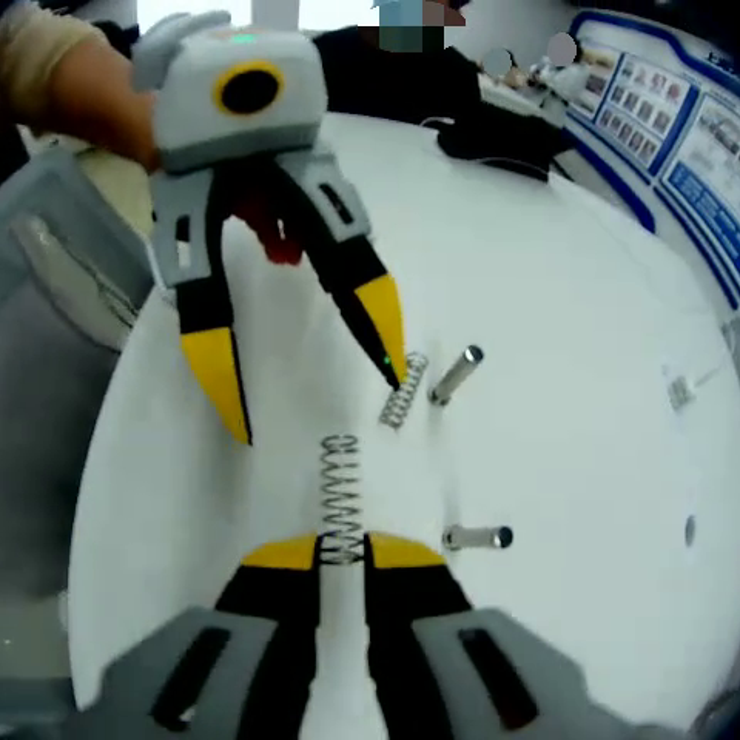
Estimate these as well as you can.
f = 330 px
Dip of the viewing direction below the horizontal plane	60 degrees
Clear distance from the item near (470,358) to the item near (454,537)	8.1 centimetres
